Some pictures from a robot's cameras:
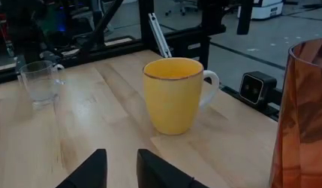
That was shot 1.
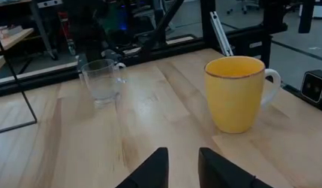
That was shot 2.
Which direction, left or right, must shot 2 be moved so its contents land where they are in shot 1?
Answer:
left
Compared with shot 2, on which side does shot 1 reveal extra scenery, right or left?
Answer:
right
